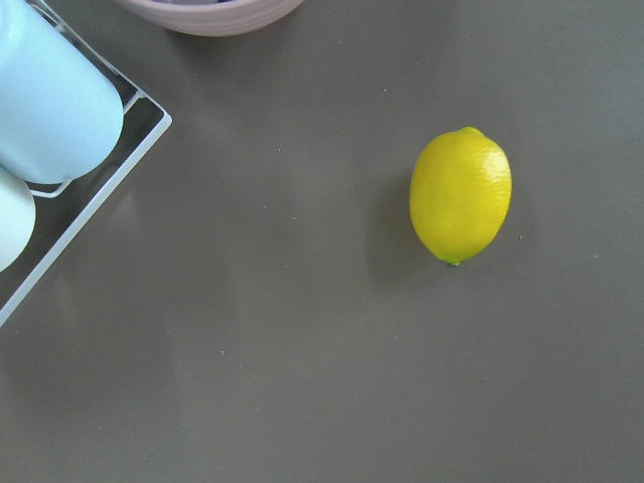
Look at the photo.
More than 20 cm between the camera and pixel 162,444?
yes
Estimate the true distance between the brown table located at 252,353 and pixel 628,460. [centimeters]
roughly 29.4 cm
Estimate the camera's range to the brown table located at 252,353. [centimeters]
roughly 35.0 cm
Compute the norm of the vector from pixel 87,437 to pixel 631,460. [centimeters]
roughly 40.6 cm
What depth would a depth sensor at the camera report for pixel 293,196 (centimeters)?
roughly 36.0 cm
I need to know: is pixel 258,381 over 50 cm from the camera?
no
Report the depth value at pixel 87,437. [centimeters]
roughly 34.4 cm
